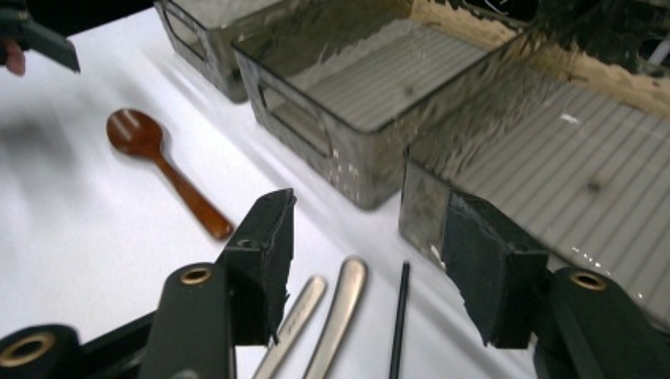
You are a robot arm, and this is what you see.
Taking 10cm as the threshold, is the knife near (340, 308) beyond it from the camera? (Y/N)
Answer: Y.
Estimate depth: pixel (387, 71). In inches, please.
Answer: 13.8in.
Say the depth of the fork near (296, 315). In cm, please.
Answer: 20.2cm.
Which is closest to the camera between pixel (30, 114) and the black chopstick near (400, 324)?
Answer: The black chopstick near (400, 324).
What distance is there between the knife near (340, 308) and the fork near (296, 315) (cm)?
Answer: 2.6cm.
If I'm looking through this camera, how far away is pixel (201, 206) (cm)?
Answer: 25.2cm.
